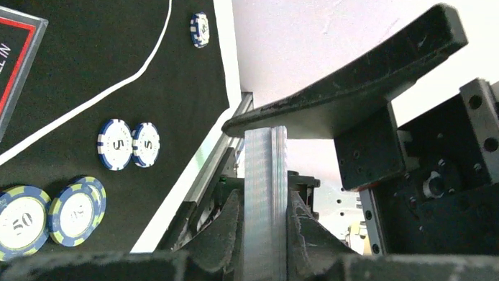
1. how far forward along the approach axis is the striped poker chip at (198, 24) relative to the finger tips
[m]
0.285
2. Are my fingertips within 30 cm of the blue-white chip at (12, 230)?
Yep.
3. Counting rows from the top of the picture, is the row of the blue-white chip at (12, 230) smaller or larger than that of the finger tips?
Larger.
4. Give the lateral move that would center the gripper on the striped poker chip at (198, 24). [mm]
88 left
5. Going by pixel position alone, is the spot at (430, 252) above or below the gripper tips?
Below.
